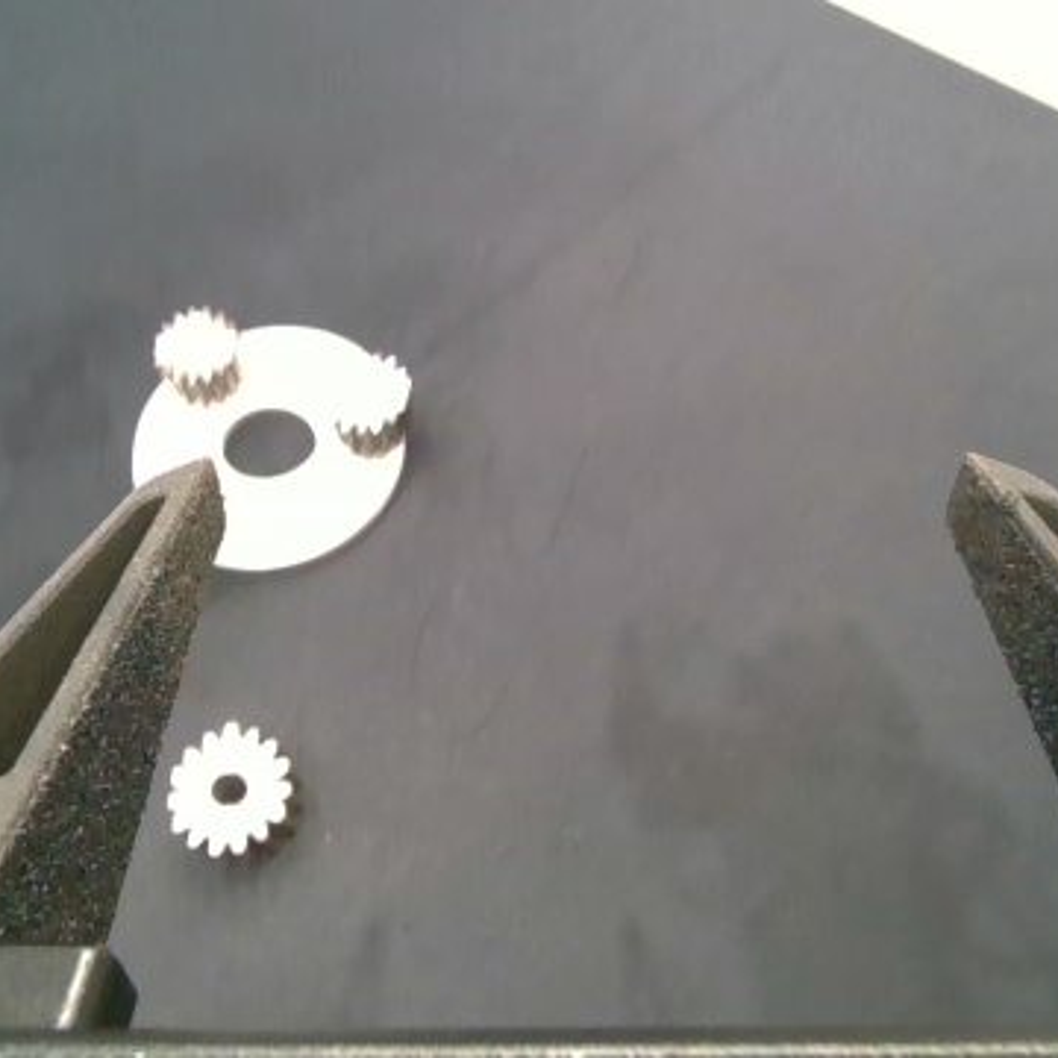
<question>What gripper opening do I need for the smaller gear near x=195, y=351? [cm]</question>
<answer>4.1 cm</answer>
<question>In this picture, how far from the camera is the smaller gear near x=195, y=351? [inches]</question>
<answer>19.2 in</answer>
